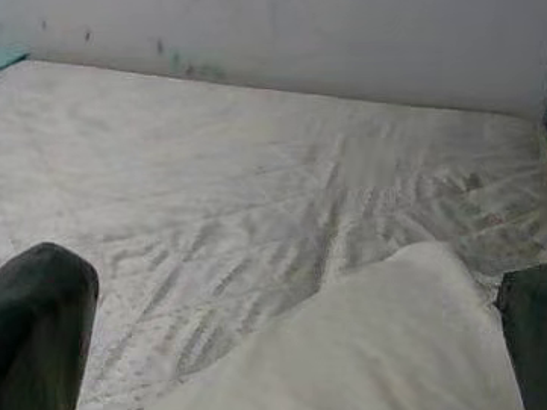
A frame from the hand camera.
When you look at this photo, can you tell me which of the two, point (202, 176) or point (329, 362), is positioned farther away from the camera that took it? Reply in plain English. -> It's point (202, 176).
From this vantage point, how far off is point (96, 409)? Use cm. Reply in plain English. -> Approximately 57 cm.
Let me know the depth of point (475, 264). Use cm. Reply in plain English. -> Maybe 80 cm.
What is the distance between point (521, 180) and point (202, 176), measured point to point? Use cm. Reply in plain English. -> It comes to 49 cm.
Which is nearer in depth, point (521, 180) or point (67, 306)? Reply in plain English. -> Point (67, 306) is in front.
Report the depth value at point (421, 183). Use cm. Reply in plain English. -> About 97 cm.
